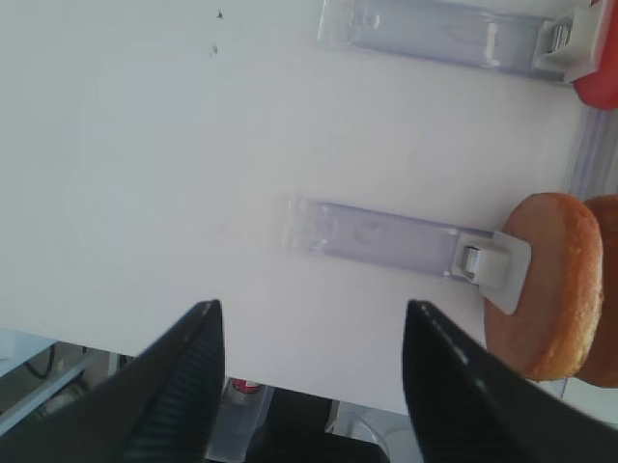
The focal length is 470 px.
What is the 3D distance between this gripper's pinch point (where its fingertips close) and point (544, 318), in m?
0.135

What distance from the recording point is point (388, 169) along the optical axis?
0.962ft

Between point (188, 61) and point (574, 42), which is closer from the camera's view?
point (574, 42)

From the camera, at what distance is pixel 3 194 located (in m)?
0.312

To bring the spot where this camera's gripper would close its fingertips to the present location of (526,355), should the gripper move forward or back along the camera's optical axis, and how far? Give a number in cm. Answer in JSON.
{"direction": "forward", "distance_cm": 9.6}

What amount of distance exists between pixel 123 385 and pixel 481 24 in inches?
10.93

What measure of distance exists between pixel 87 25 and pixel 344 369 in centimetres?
27.2

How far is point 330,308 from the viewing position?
30.6cm

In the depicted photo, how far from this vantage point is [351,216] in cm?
29.7

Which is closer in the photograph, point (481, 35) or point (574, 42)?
point (574, 42)

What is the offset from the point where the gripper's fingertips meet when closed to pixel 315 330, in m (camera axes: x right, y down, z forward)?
(0.002, 0.050, 0.187)

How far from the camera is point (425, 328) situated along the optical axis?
100 millimetres

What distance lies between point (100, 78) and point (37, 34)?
4.8 cm

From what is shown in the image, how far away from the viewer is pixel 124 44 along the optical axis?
296mm

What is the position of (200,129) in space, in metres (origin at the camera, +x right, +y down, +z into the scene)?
(-0.069, -0.051, 0.298)

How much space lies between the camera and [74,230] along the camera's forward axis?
1.022 ft

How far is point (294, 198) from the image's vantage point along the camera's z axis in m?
0.299

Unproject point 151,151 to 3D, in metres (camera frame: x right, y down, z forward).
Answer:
(-0.101, -0.037, 0.302)

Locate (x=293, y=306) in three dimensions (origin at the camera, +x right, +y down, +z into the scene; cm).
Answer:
(-1.1, 6.3, 30.7)

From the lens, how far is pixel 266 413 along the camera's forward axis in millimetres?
336

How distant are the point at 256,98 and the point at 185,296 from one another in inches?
5.36

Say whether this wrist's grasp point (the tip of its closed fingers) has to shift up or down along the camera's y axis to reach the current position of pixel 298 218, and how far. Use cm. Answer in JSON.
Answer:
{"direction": "up", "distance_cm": 2.3}

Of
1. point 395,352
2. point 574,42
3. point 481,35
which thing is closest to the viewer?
point 574,42

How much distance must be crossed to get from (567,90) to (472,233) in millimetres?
101

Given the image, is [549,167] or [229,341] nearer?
[549,167]

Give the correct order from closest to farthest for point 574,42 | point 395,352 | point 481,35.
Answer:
point 574,42
point 481,35
point 395,352

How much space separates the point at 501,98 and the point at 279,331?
200 mm
